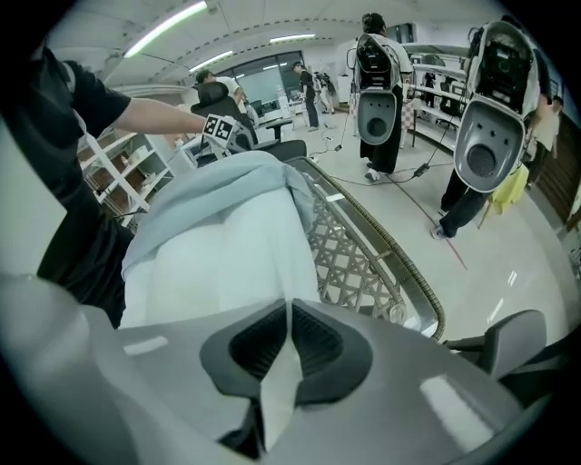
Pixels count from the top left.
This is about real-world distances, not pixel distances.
From the spot at pixel x=302, y=153 to the spot at pixel x=322, y=284 it is 104.6 cm.
The spot at pixel x=209, y=127 lies at a distance from the spot at pixel x=365, y=312 of about 59.2 cm.
Measured from the camera, the spot at pixel x=365, y=312 is 18.2 cm away.
The distance from the spot at pixel x=408, y=202 to the spot at pixel x=328, y=142 is 176.7 cm.
Depth-wise, of the spot at pixel x=302, y=153 and the spot at pixel x=390, y=264, the nearer is the spot at pixel x=390, y=264.
The spot at pixel x=209, y=127 has a depth from the camera of 31.8 cm.
